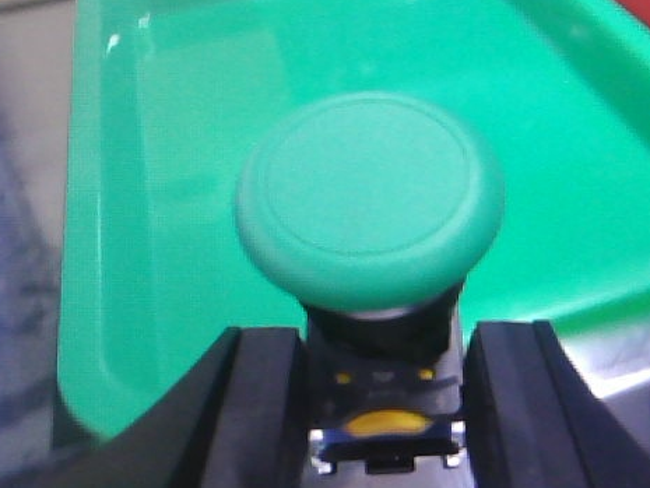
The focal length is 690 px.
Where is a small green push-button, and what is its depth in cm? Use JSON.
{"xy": [372, 195], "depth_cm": 9.2}
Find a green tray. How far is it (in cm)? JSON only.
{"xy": [646, 185], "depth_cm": 28.7}
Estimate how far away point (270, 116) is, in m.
0.344
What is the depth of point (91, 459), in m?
0.078
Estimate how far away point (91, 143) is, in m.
0.290
